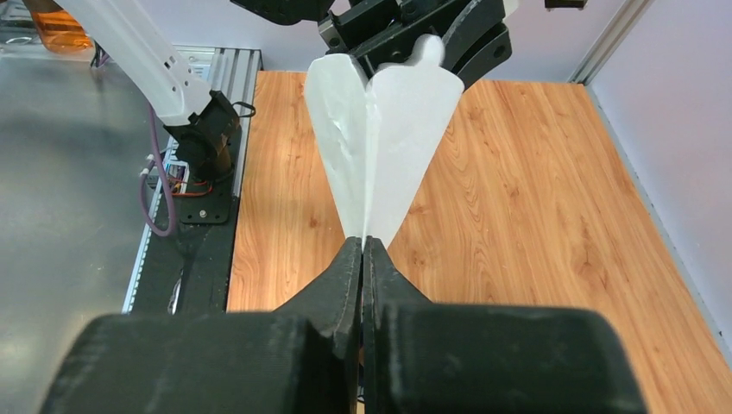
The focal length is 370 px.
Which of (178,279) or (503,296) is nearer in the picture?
(178,279)

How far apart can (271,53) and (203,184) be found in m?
0.356

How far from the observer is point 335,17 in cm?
20.8

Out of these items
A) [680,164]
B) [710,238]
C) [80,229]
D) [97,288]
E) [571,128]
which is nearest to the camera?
[97,288]

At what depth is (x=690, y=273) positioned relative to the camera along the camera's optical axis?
1.962ft

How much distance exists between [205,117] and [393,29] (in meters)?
0.350

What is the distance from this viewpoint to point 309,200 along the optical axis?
599 mm

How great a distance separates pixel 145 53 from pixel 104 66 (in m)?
0.407

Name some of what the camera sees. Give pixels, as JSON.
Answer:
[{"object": "filter", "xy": [380, 138]}]

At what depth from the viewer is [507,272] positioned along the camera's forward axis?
1.858 ft

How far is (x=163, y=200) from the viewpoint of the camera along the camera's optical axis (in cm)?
56.8

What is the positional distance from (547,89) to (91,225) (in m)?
0.888

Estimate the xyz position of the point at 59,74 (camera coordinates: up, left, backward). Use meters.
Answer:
(0.243, 0.564, -0.682)

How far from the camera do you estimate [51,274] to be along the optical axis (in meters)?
0.495

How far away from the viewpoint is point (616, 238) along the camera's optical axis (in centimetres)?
61.8

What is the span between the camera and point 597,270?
0.584 m

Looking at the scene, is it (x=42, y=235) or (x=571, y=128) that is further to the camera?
(x=571, y=128)

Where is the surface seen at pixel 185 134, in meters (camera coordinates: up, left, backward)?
(0.091, 0.231, -0.480)
